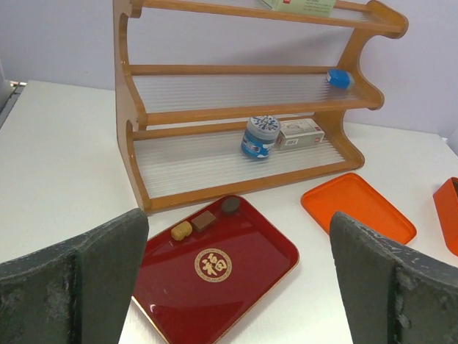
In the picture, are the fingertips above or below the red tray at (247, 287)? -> Above
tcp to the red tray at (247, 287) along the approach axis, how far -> Around 8.8 cm
